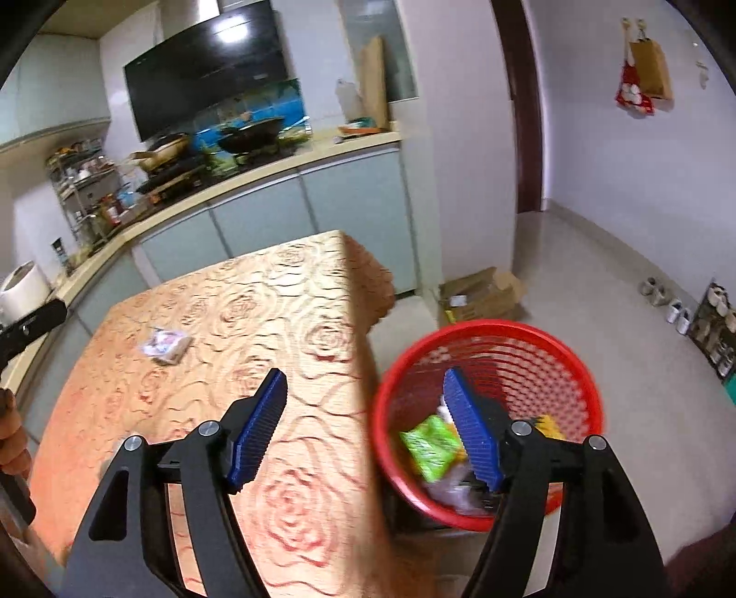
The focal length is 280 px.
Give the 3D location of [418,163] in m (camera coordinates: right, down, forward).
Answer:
(0.176, -0.463, 0.853)

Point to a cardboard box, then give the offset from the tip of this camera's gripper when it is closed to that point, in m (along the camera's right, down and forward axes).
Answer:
(481,292), offset (0.437, -0.072, 0.880)

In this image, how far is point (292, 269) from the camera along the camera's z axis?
17.49 inches

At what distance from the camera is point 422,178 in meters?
0.87

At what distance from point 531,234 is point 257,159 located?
1708mm

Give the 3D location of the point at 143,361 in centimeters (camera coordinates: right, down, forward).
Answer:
(-34.6, 9.3, 33.3)

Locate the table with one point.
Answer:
[299, 276]

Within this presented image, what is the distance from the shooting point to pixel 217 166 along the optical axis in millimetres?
1268

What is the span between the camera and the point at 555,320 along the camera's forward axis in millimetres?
1067

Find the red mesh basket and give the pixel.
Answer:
(529,345)

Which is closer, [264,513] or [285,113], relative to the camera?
[264,513]

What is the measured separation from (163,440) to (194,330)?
0.19 metres

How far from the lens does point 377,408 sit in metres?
0.23

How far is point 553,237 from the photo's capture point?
1.57 metres

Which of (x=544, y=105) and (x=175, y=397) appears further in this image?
(x=544, y=105)

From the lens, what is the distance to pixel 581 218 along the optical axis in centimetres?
156.3

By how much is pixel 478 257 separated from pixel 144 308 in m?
1.05

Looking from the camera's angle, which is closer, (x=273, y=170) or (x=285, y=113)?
(x=273, y=170)

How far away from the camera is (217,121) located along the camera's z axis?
112.2 cm

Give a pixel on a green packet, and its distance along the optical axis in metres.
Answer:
(430, 445), 0.254 metres

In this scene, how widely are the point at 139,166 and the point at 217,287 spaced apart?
3.424 ft
